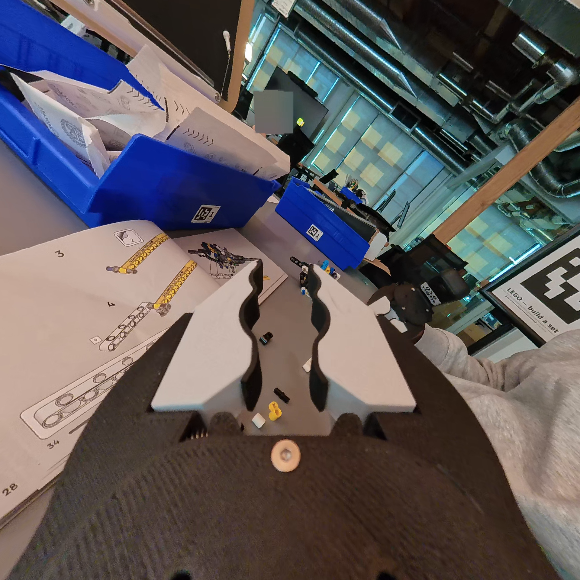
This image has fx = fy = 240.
- distance from camera to the spot at pixel (568,458)? I need it in cm. Use a full sentence.
- The image puts the spot at pixel (568,458) at a depth of 20.4cm.
- Tell me the distance from the camera to the spot at pixel (66,152). I need it in cm. Tell me briefly.
- The depth at the spot at pixel (66,152) is 19.2cm.
- How far away from the viewer does the spot at pixel (508,119) sit? I need it in cm. Use a full sentence.
- By my estimate, the spot at pixel (508,119) is 343.9cm from the camera.
- Find the distance between the spot at pixel (104,404) and the camera. I need it in cm. Tell me briefly.
- The spot at pixel (104,404) is at a depth of 6.4cm.
- If I'm looking through this camera, how far away is the spot at pixel (16,533)? I need it in cm. Use a full sentence.
- Relative to the camera, the spot at pixel (16,533) sits at a depth of 9.2cm.
- Tell me the distance from the camera to the spot at pixel (277,372). I need it in cm. Use a full sentence.
- The range from the camera to the spot at pixel (277,372) is 24.0cm.
- What's the range from the camera to the spot at pixel (71,91)? I need it in cm. Use a full sentence.
- The camera is separated from the spot at pixel (71,91) by 23.5cm.
